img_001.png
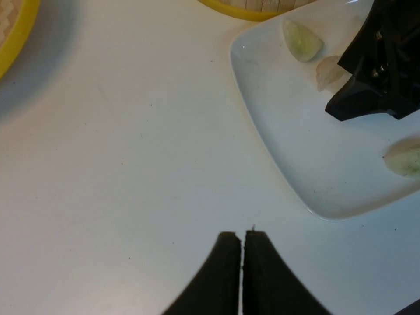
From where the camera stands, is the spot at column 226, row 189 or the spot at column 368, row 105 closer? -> spot at column 368, row 105
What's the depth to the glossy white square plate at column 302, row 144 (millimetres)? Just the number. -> 413
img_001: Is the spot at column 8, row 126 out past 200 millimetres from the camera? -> yes
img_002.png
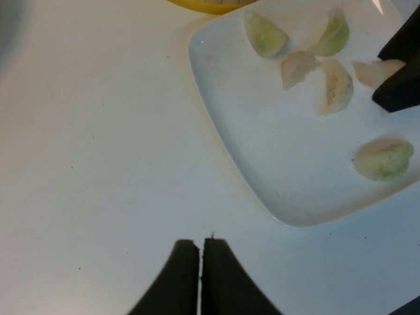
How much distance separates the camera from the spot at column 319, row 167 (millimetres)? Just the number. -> 421
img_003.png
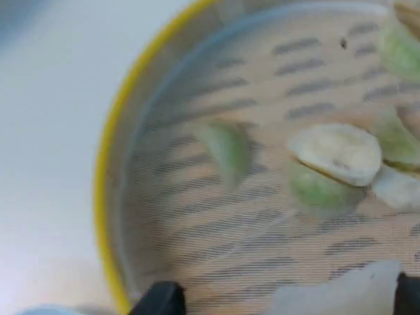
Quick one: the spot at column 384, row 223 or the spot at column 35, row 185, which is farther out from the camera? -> spot at column 35, row 185
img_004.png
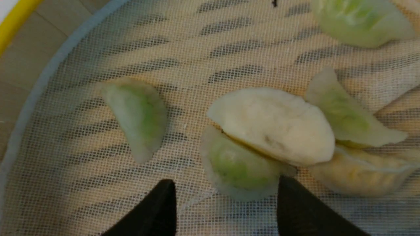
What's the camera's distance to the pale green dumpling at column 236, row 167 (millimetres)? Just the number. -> 134
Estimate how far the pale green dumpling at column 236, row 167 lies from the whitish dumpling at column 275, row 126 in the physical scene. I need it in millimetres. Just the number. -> 25
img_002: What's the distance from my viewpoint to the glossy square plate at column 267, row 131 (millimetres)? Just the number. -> 427
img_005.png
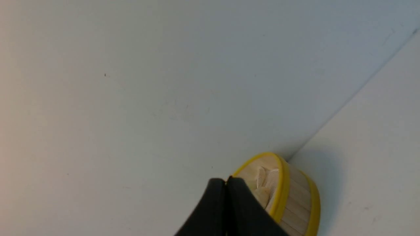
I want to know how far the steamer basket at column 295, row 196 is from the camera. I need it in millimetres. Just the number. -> 423
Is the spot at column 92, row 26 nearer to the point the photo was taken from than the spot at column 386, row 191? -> no
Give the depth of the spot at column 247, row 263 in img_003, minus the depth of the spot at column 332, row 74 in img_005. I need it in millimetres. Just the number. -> -166
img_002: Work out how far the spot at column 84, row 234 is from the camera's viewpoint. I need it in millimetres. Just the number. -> 381
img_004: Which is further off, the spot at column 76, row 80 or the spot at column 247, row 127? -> spot at column 76, row 80
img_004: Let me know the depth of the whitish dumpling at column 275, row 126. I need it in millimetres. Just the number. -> 130
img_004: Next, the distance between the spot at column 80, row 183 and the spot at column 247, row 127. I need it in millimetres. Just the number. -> 90
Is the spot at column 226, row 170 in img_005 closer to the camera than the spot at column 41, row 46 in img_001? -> no
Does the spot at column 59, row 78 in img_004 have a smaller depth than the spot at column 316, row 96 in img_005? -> yes
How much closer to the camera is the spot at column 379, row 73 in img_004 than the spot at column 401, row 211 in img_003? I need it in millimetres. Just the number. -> 208
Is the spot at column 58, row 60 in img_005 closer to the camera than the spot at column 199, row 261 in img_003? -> no
